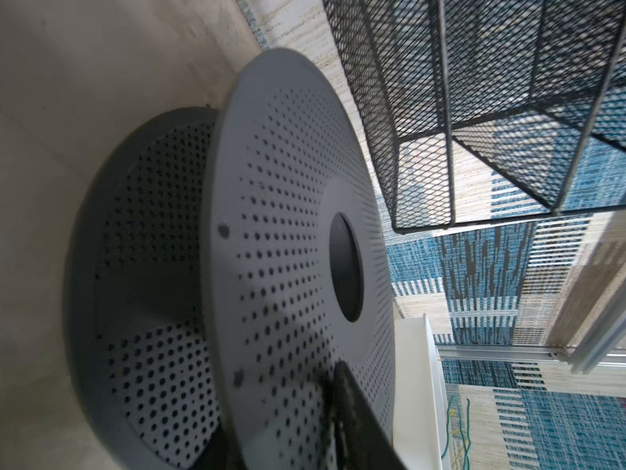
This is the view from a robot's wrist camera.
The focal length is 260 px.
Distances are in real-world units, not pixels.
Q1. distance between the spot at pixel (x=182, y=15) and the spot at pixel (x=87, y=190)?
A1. Looks like 11.8 centimeters.

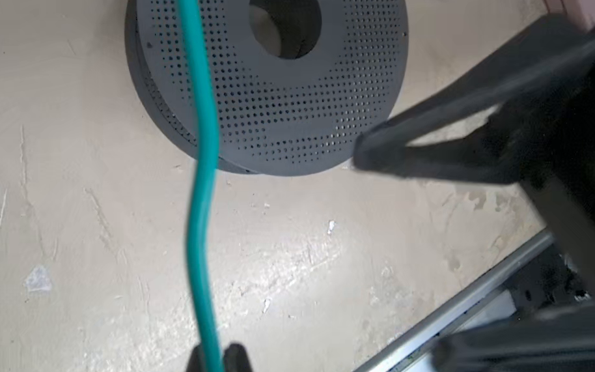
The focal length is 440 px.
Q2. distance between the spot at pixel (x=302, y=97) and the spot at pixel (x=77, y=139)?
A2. Looks like 15.8 centimeters.

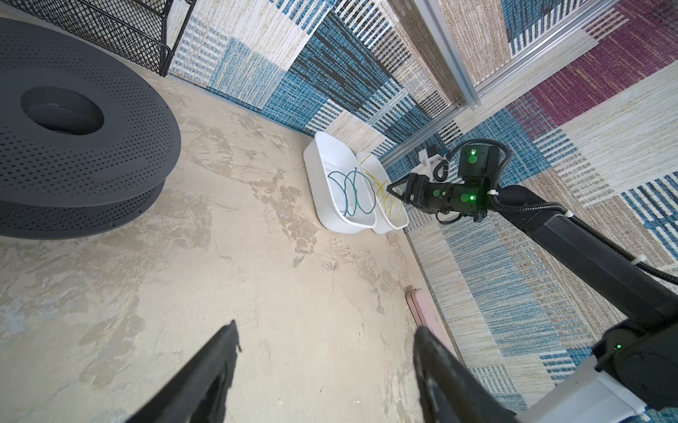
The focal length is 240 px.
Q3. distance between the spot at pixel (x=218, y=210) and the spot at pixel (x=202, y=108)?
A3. Looks like 20.0 centimeters.

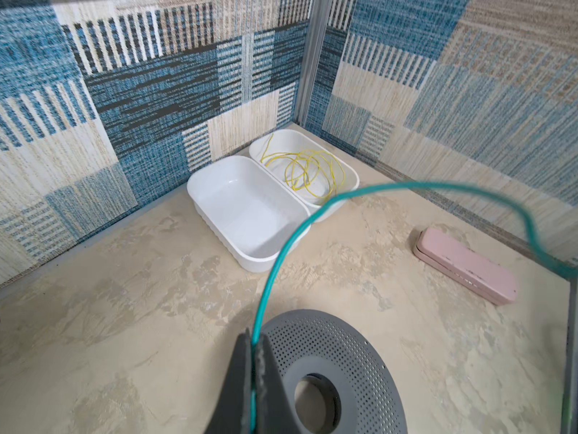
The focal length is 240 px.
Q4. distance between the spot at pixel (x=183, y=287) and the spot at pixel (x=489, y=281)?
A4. Looks like 54.8 centimeters.

